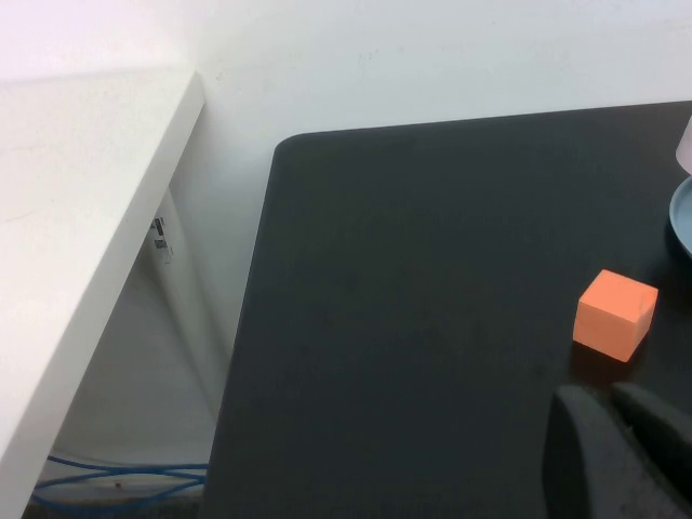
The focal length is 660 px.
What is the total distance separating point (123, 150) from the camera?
0.58 m

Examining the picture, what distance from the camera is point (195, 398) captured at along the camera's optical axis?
1122 millimetres

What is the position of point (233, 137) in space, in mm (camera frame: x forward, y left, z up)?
(772, 136, 151)

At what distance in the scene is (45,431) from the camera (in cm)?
36.7

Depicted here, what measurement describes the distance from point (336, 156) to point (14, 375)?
1.344ft

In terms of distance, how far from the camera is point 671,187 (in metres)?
0.59

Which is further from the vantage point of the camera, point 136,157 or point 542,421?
point 136,157

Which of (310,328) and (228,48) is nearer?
(310,328)

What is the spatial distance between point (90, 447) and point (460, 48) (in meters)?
0.99

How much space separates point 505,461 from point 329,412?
11.6 cm

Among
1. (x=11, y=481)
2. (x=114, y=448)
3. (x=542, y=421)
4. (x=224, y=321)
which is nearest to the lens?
(x=11, y=481)

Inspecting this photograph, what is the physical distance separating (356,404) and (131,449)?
940mm

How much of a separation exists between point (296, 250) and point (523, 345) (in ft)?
0.70

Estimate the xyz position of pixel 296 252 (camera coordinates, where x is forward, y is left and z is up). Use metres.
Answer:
(0.574, 0.045, 0.013)

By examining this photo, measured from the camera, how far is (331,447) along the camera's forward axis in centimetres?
41.5

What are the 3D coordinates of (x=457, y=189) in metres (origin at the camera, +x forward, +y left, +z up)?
(0.625, -0.104, 0.073)

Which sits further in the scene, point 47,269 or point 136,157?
point 136,157

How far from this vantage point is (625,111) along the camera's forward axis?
0.71 m

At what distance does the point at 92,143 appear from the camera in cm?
59.5

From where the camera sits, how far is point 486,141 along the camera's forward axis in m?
0.69

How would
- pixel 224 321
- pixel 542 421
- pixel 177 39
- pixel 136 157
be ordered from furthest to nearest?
pixel 224 321 > pixel 177 39 > pixel 136 157 > pixel 542 421

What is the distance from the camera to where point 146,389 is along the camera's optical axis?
1110mm

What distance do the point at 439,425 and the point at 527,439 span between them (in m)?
0.05
